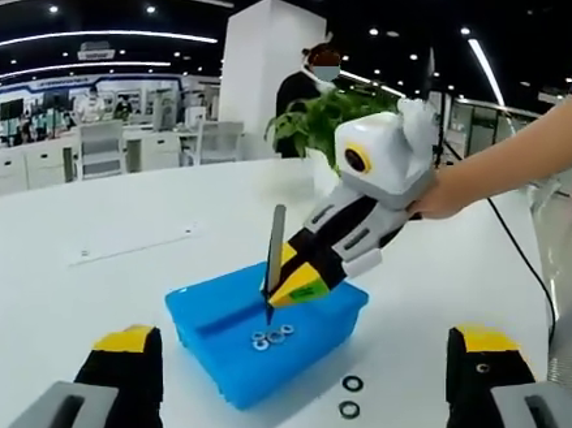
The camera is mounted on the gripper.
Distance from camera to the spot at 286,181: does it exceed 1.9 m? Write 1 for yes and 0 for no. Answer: 0
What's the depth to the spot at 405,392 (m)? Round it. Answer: 0.19 m
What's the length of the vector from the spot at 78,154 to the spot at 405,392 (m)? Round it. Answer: 2.62 m
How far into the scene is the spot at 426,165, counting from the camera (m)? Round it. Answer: 0.20 m
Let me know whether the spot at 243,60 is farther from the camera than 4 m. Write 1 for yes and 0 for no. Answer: 0
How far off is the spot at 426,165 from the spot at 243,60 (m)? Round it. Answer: 3.64 m
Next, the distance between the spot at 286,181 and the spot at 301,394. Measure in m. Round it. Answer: 0.77 m
